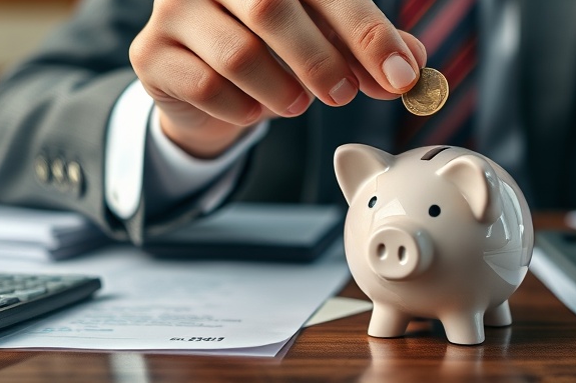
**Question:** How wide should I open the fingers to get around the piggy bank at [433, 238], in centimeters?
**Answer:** I'd estimate 7.2 cm.

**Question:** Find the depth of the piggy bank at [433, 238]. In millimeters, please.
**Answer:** About 469 mm from the camera.

